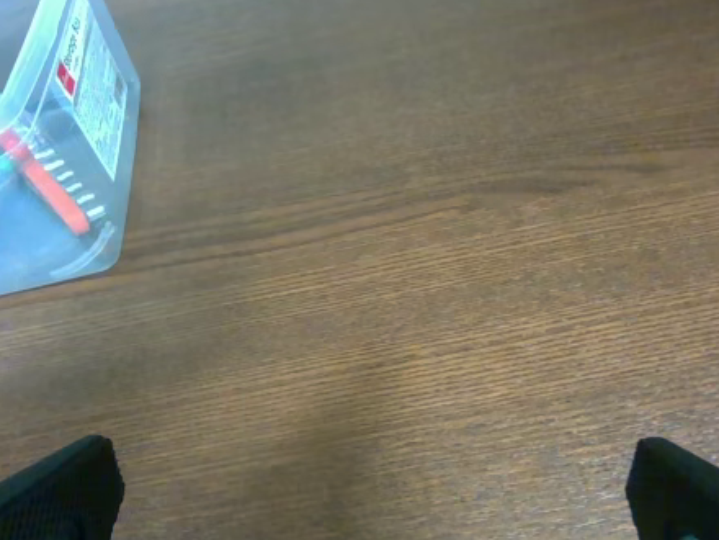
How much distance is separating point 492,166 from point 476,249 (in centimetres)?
5.5

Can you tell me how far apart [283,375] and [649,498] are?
162 millimetres

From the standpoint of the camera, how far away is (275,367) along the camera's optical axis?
22.9 cm

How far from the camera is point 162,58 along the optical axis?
37.9 cm

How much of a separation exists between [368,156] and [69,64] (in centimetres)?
14.9

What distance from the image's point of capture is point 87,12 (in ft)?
0.905

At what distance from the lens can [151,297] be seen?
26.0 cm

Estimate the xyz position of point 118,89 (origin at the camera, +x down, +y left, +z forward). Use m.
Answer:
(-0.105, 0.140, 0.311)

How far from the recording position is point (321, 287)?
0.249 meters

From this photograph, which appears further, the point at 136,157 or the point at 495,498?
the point at 136,157

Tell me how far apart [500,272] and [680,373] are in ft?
0.268

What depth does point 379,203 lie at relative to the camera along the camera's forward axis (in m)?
0.273

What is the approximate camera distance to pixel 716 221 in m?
0.240

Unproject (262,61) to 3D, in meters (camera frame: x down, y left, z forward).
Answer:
(-0.141, 0.066, 0.360)

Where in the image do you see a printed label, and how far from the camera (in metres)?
(95, 67), 0.276 metres

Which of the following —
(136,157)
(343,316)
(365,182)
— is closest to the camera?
(343,316)

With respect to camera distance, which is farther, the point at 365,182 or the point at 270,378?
the point at 365,182

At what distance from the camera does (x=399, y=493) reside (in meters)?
0.194
